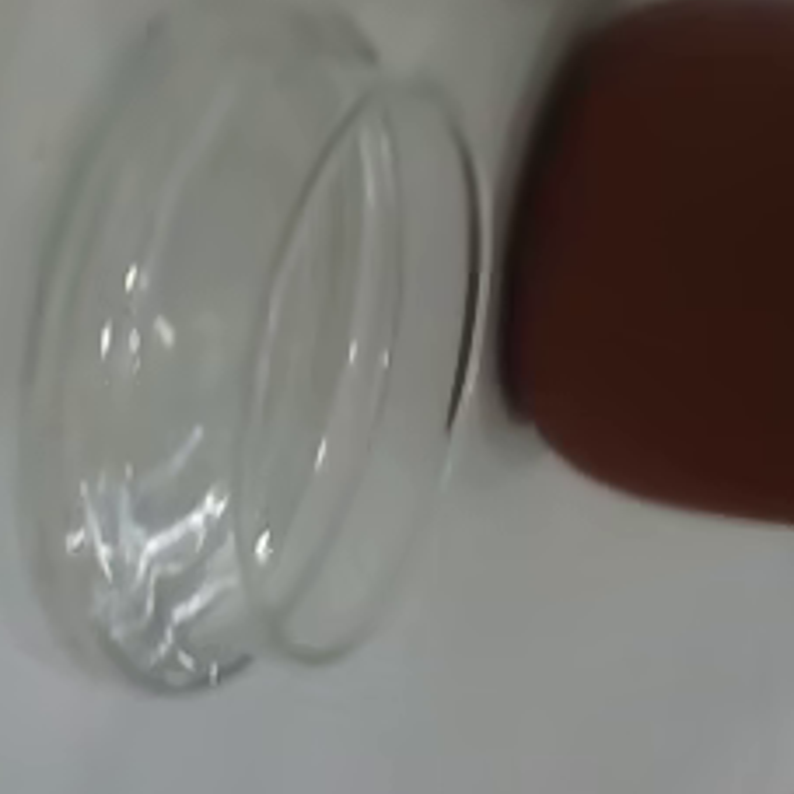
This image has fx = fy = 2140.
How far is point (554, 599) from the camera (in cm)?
44.7
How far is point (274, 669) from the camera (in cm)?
32.3
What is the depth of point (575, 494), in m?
0.443
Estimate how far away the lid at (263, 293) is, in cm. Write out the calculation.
Physical size ~ 9.3 cm
Edge pixels: (144, 682), (345, 26)
Size in pixels = sqrt((345 - 144)**2 + (682 - 26)**2) = 686 px
Distance from the camera = focal length * physical size / size in pixels = 2140 * 9.3 / 686 = 29.0 cm
